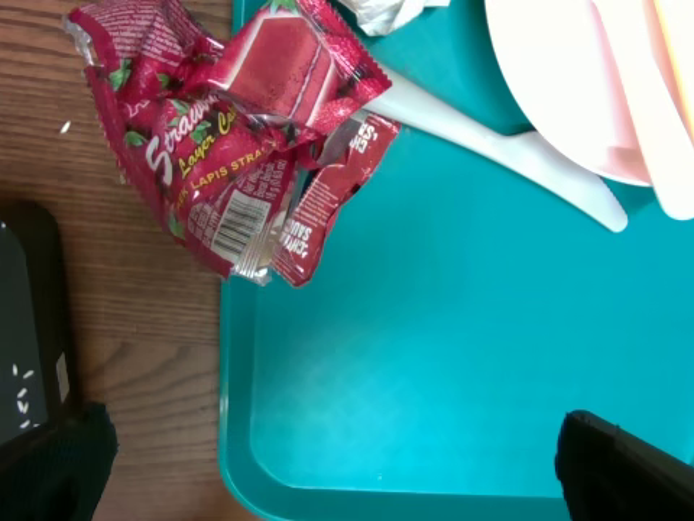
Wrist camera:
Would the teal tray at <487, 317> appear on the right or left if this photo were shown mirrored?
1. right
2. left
2
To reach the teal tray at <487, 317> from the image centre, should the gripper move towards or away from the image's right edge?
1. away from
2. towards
2
